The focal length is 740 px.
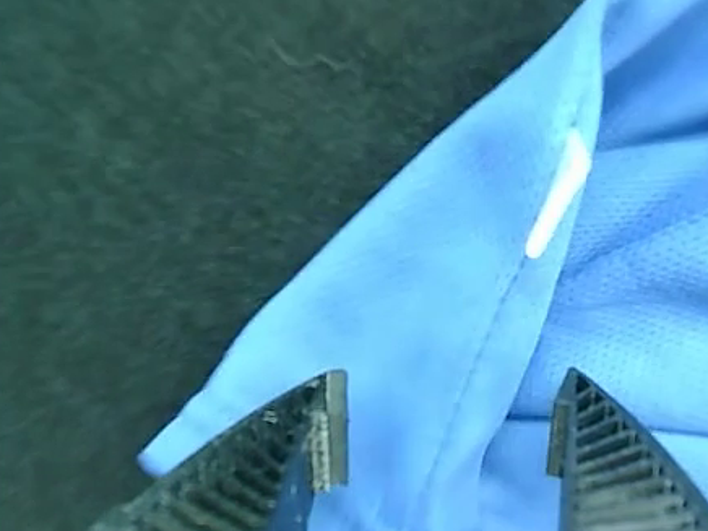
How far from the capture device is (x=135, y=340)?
0.170 metres

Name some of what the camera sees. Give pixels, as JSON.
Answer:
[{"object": "blue shirt", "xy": [677, 208]}]

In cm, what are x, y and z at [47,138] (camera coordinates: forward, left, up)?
(15.8, 6.3, 2.6)

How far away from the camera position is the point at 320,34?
0.463 feet

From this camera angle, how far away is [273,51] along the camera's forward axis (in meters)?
0.144

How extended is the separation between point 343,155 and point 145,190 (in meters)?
0.043

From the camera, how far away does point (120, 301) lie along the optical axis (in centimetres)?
16.8

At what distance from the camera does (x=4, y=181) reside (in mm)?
163

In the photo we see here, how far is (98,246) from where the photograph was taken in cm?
16.4

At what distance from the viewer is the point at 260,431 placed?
10.9cm

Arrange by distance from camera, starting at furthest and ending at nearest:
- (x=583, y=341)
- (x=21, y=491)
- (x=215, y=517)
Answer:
1. (x=21, y=491)
2. (x=583, y=341)
3. (x=215, y=517)

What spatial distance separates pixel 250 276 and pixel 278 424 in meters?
0.054

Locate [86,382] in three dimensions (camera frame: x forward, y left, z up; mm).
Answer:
(176, 62, -27)

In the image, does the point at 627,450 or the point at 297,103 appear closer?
the point at 627,450

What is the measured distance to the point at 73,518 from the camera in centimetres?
19.0

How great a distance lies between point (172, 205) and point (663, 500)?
0.110 m

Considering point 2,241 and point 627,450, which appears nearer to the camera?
point 627,450
